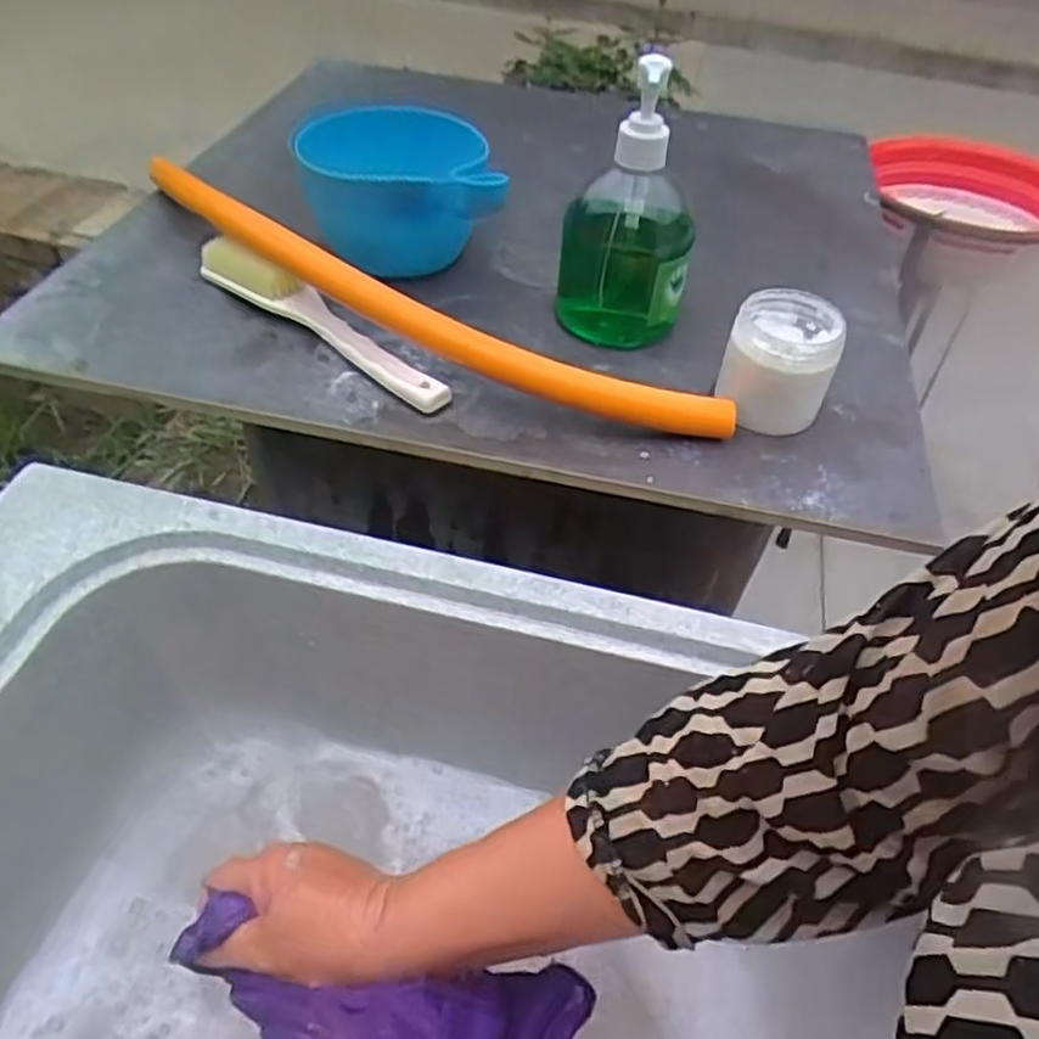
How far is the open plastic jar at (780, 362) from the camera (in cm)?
49.9
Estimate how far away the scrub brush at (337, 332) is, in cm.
53.0
